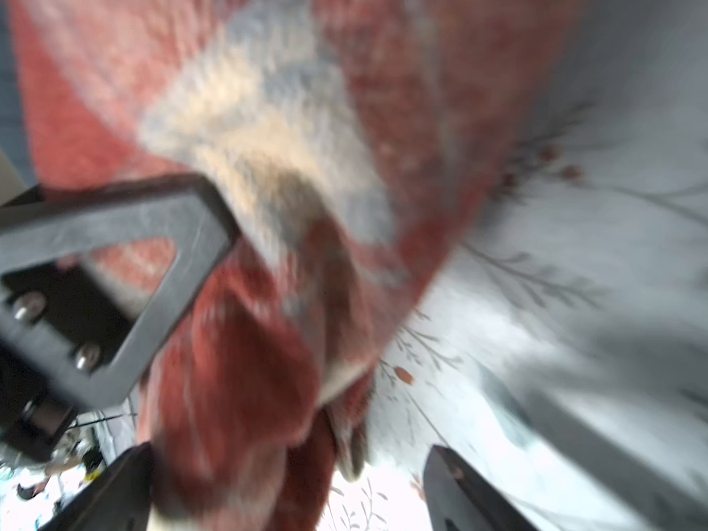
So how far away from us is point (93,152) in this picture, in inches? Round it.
3
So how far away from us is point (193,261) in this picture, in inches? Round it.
3
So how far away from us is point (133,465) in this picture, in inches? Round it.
3
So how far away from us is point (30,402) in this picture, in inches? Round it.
3
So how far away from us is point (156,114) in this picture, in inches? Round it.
2
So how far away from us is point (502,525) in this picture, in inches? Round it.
3
